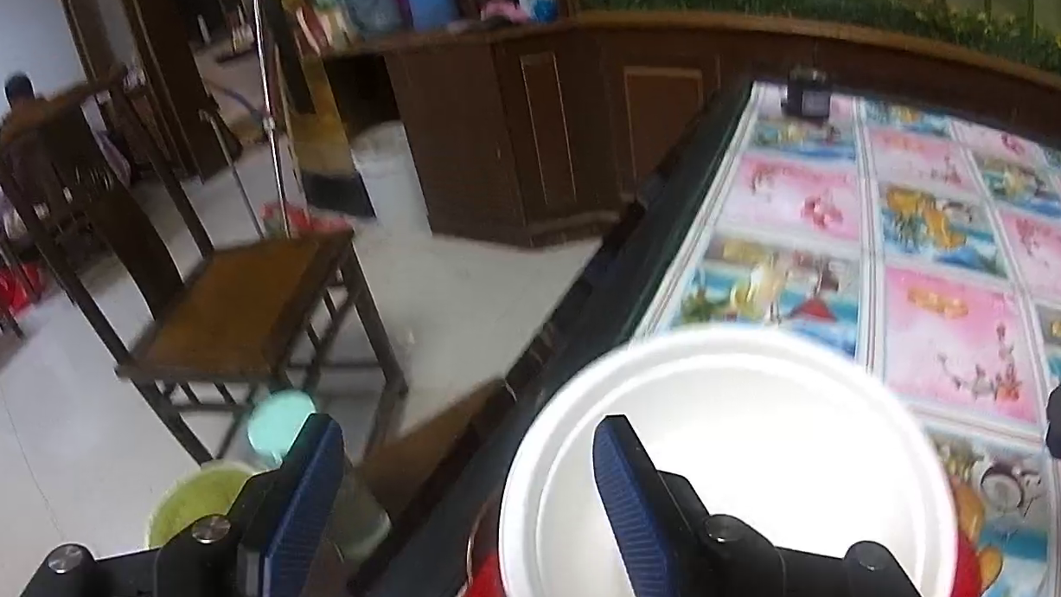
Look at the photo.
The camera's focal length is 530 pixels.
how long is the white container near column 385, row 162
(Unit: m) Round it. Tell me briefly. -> around 0.4 m
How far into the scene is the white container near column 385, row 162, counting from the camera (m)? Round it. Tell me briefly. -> It's roughly 1.9 m from the lens.
